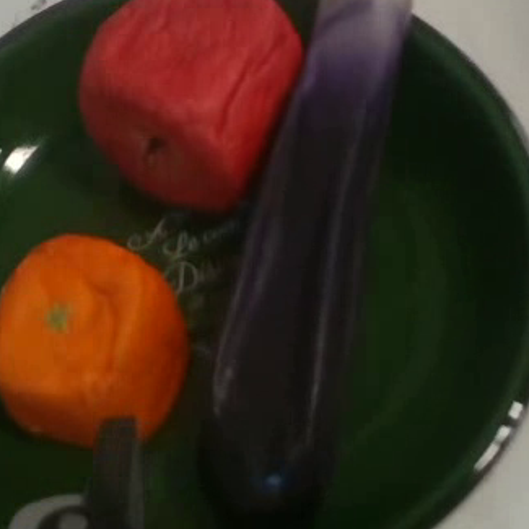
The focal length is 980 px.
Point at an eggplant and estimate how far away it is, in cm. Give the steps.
Pixel: (271, 432)
Endpoints: (254, 203), (368, 222)
Size in pixels = √((368 - 254)² + (222 - 203)²) = 116 px
True size ≈ 3.6 cm
Distance = focal length × true size / size in pixels = 980 × 3.6 / 116 = 30.4 cm
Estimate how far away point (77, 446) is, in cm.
31.9
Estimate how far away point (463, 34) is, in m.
0.371
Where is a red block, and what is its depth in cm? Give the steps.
Pixel: (191, 69)
Endpoints: (94, 42), (276, 121)
Size in pixels = √((276 - 94)² + (121 - 42)²) = 198 px
True size ≈ 6.4 cm
Distance = focal length × true size / size in pixels = 980 × 6.4 / 198 = 31.7 cm
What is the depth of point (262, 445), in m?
0.284
